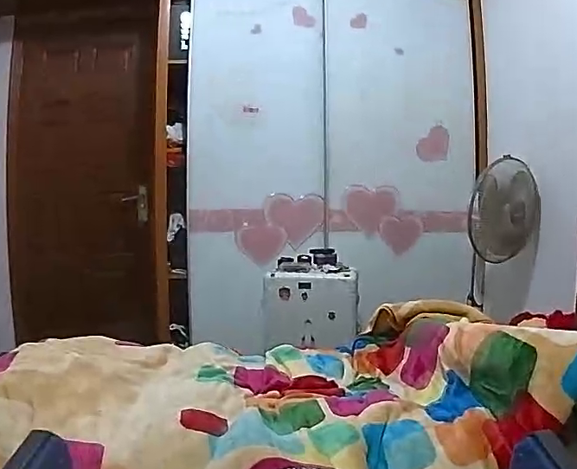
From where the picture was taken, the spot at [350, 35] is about 2.36 meters away.
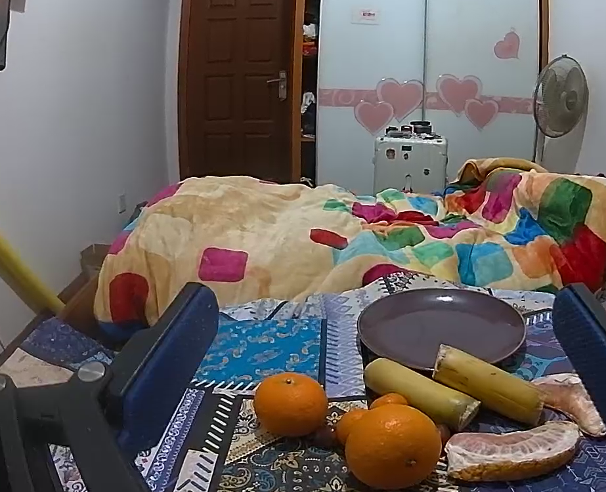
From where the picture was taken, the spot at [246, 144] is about 2.79 meters away.
